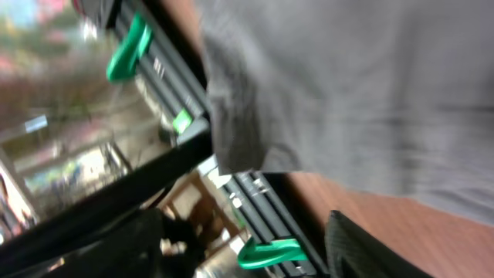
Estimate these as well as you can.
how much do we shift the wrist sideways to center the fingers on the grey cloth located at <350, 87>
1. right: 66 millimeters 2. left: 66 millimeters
1. right: 66 millimeters
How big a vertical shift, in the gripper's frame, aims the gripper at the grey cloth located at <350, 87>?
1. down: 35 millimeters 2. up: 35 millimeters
2. up: 35 millimeters
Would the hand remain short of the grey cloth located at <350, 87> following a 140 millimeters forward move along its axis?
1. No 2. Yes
1. No
